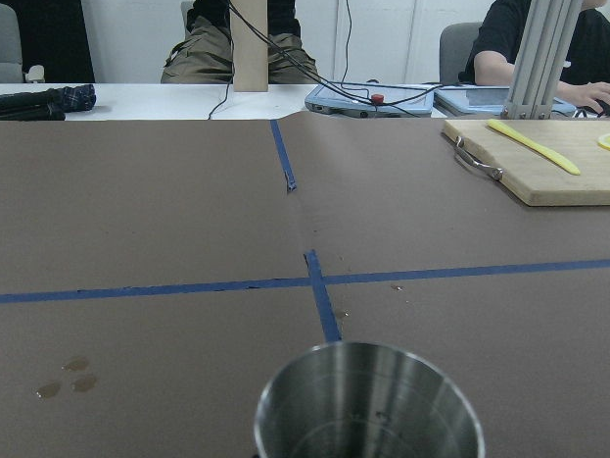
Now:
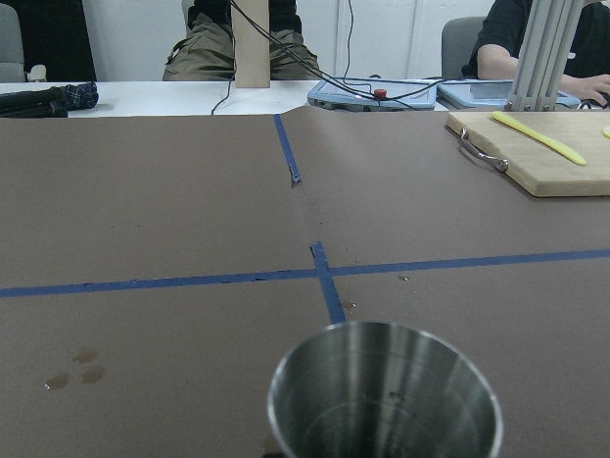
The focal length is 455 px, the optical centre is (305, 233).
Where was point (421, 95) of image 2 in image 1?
[418, 101]
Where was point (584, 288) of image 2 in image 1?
[575, 299]
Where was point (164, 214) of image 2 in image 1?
[159, 220]
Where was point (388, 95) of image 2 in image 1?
[385, 100]
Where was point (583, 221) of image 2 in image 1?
[575, 230]
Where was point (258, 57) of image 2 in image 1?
[256, 60]
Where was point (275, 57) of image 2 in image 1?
[273, 61]
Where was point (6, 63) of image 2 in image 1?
[5, 63]
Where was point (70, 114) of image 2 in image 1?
[67, 116]
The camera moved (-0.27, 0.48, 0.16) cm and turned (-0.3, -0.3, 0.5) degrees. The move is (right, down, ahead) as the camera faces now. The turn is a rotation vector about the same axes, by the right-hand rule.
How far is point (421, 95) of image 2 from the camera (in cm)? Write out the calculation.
Match in image 1: (418, 101)
Lens distortion: small
With the camera's turn undone = (418, 101) rotated by (0.3, 0.3, -0.5) degrees = (420, 97)
Disparity in y = 97 - 95 = 2 px, too small to triangulate
Depth ~ 108.1 cm
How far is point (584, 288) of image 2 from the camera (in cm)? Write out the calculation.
Match in image 1: (575, 299)
Lens distortion: small
With the camera's turn undone = (575, 299) rotated by (0.3, 0.3, -0.5) degrees = (579, 294)
Disparity in y = 294 - 288 = 6 px, too small to triangulate
Depth ~ 32.7 cm
